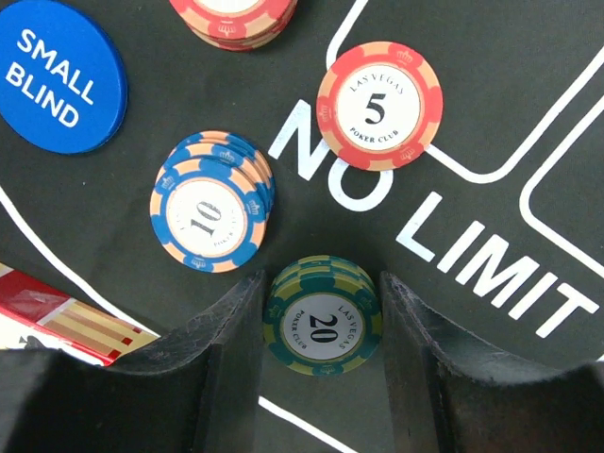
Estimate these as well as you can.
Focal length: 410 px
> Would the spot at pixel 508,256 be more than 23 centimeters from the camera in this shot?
no
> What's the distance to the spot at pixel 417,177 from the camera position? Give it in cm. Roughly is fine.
14 centimeters
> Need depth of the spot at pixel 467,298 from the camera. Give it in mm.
148 millimeters
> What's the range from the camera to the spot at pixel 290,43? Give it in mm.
130 millimeters
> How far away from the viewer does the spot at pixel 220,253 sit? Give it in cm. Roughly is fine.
14 centimeters
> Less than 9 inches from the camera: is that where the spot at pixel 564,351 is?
yes
